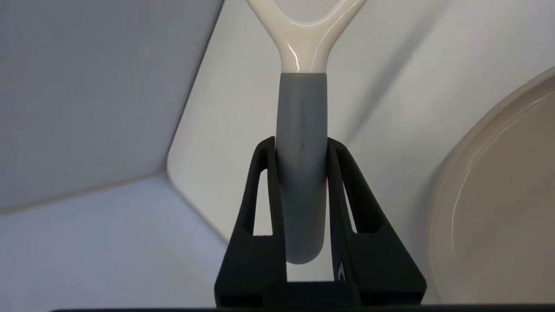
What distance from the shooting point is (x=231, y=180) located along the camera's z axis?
0.28m

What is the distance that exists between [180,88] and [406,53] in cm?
20.6

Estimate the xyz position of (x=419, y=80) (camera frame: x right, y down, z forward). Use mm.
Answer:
(89, -51, 181)

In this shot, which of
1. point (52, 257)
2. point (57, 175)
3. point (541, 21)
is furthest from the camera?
point (57, 175)

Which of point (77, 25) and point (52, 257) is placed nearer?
point (77, 25)

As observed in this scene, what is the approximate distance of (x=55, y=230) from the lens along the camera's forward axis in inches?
9.06

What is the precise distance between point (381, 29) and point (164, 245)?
254 millimetres

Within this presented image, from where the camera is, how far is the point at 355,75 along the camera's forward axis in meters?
0.20

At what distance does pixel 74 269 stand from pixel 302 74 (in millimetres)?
232

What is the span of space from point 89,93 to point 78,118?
0.02 meters

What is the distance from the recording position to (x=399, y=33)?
7.18 inches

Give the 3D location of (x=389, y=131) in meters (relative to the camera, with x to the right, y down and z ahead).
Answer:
(0.075, -0.020, 0.196)

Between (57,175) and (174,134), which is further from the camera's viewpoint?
(174,134)

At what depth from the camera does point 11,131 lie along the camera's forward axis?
19.8 centimetres

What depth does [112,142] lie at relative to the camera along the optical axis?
0.849 feet

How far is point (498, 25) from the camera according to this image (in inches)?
6.14

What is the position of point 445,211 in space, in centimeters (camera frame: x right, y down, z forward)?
(10.4, 3.3, 17.6)

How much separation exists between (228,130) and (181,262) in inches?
5.12

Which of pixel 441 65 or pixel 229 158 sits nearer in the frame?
pixel 441 65

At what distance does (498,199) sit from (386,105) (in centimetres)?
8.8

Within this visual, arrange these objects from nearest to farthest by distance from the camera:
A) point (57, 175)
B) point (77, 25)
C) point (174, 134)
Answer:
point (77, 25), point (57, 175), point (174, 134)

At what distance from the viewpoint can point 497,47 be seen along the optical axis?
158 millimetres

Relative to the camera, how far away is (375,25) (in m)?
0.19
